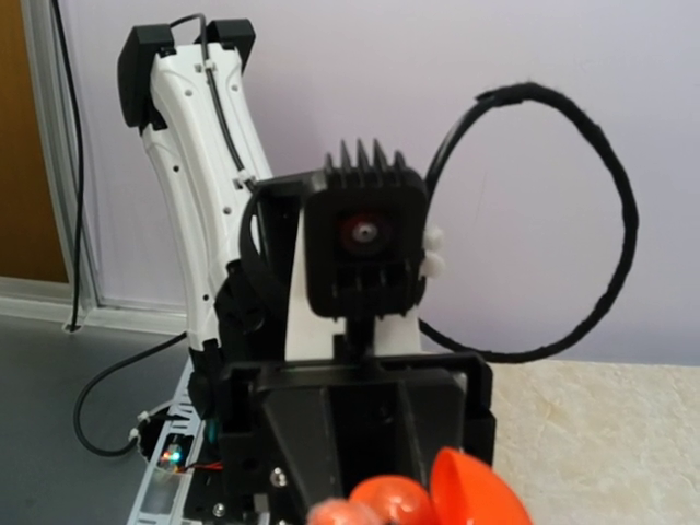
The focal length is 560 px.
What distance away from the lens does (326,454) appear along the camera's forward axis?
149 millimetres

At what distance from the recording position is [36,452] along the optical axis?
514 mm

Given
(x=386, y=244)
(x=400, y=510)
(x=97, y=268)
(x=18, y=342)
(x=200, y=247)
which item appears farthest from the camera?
(x=97, y=268)

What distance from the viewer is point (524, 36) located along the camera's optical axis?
1.782 ft

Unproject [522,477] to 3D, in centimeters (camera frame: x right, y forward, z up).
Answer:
(18.3, 54.0, -22.1)

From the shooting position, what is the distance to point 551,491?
0.526 m

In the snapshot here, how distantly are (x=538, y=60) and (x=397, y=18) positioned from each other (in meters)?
0.157

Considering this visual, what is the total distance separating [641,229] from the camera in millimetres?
655

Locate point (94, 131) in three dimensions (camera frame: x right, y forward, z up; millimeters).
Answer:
(-294, 615, 154)

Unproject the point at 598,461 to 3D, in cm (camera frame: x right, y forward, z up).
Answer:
(27.8, 56.0, -21.7)

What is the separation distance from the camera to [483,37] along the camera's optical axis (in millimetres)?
546

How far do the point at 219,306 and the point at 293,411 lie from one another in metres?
0.196

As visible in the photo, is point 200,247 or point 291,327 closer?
point 291,327

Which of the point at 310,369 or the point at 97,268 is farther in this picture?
the point at 97,268

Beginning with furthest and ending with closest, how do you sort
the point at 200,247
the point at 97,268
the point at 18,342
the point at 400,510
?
the point at 97,268
the point at 18,342
the point at 200,247
the point at 400,510

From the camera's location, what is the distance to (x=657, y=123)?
580 millimetres

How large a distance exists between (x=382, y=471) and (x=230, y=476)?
2.14 inches

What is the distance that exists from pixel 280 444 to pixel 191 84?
29.1 cm

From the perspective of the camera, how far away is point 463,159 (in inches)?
24.32

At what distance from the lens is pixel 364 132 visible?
60.8 cm

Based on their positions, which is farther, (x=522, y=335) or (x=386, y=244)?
(x=522, y=335)

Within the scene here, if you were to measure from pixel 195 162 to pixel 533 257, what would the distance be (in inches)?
18.57

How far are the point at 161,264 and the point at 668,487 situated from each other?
0.663m
